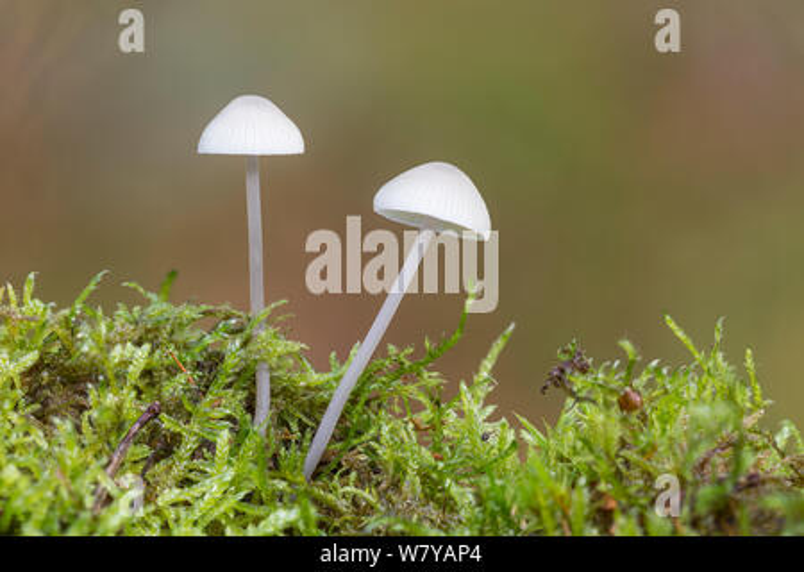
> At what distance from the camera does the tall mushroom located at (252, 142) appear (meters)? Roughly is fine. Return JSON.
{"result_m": 0.09}
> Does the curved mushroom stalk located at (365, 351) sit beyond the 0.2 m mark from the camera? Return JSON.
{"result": false}
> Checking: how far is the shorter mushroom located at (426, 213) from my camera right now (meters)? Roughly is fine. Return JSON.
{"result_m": 0.09}
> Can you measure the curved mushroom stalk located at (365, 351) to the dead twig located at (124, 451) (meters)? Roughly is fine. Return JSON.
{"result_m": 0.02}
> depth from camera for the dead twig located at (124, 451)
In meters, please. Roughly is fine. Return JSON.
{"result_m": 0.09}
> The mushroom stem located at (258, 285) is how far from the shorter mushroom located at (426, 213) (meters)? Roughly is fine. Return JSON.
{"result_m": 0.02}
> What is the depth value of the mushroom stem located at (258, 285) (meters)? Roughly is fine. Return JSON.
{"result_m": 0.10}
